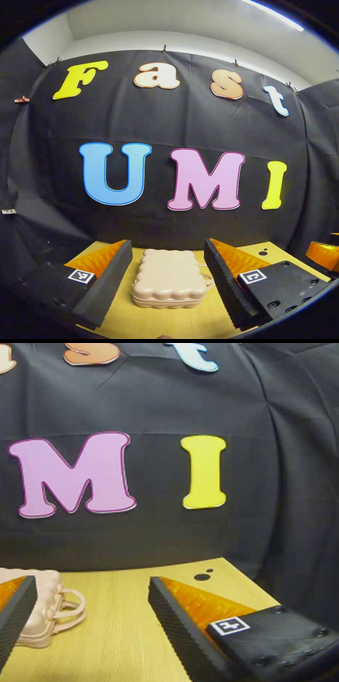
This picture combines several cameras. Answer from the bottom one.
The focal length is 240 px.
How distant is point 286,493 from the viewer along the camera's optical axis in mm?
906

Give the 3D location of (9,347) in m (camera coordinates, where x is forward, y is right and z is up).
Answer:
(0.463, -0.496, 0.674)

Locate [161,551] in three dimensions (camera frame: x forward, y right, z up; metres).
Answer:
(0.821, -0.022, -0.157)

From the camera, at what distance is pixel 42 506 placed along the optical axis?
2.071 ft

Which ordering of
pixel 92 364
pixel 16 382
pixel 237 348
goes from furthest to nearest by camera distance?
pixel 237 348
pixel 92 364
pixel 16 382

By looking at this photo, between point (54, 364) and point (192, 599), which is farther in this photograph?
point (54, 364)

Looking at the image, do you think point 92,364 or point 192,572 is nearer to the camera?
point 92,364

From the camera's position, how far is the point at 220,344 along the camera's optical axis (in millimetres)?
738

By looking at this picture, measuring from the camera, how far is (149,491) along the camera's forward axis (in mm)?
739

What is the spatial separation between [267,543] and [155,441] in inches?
27.93

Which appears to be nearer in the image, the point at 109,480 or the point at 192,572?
the point at 109,480

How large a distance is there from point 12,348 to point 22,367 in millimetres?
127

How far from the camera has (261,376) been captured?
2.719 ft

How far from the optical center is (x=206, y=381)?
740mm

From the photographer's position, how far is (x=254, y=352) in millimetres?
812

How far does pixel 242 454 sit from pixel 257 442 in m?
0.11

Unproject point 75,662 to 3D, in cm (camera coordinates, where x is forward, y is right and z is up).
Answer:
(35.9, -15.2, -36.3)

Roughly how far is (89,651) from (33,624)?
15.3cm

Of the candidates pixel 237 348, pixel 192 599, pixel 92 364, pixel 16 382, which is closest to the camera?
pixel 192 599

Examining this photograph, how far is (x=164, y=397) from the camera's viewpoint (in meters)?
0.70

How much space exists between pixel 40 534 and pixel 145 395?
62.8cm

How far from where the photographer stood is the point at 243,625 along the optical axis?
88mm

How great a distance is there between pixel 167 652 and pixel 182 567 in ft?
1.48
